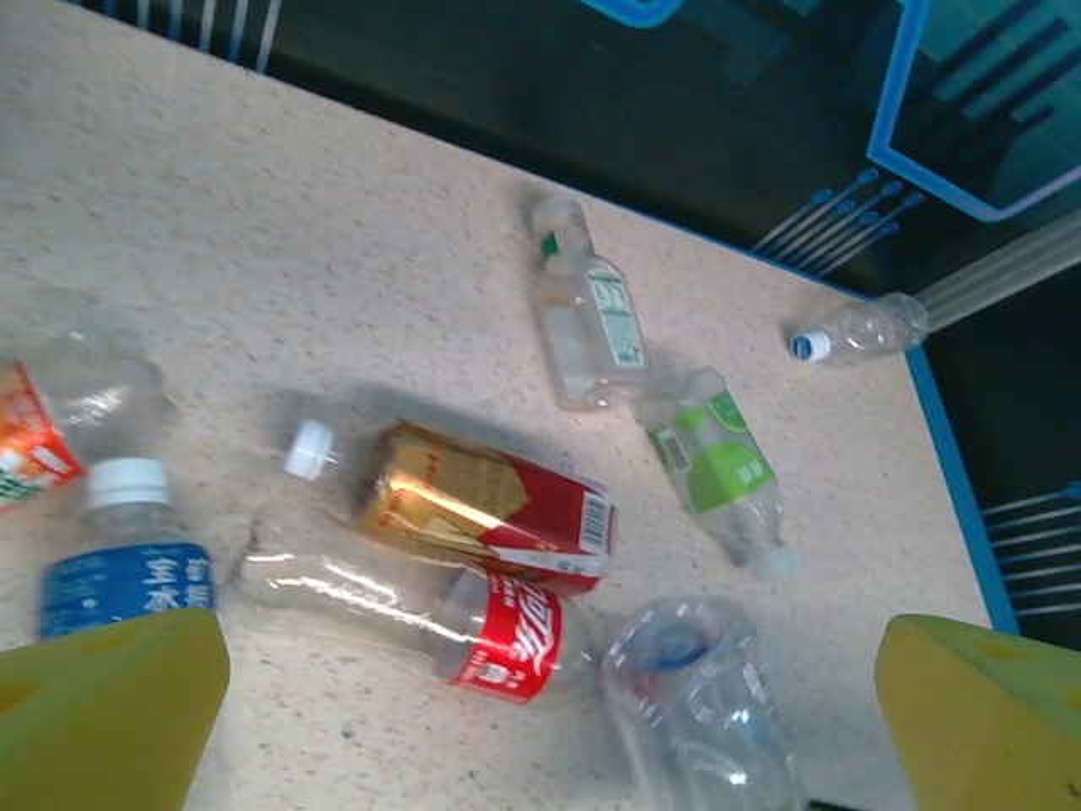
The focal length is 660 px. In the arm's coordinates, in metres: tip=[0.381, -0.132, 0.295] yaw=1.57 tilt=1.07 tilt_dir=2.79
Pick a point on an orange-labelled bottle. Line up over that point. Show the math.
Orange-labelled bottle: at (34, 424)
Spot straight below the gripper: (235, 721)
Error right in the picture ≈ -0.107 m
Error up in the picture ≈ 0.101 m
Picture right, in the arm's axes = (cos(yaw), sin(yaw)) = (cos(1.57), sin(1.57)) = (0.001, 1.000)
Picture up, in the arm's axes = (-sin(yaw), cos(yaw)) = (-1.000, 0.001)
Move = error right × picture right + error up × picture up = -0.107 × (0.001, 1.000) + 0.101 × (-1.000, 0.001) = (-0.101, -0.107) m
Goal = tip + move = (0.381, -0.132) + (-0.101, -0.107) = (0.280, -0.239) m
Length of the move = √((-0.101)² + (-0.107)²) = 0.147 m
Already lined up (within 0.02 m)? 0.147 ≥ 0.02, so no
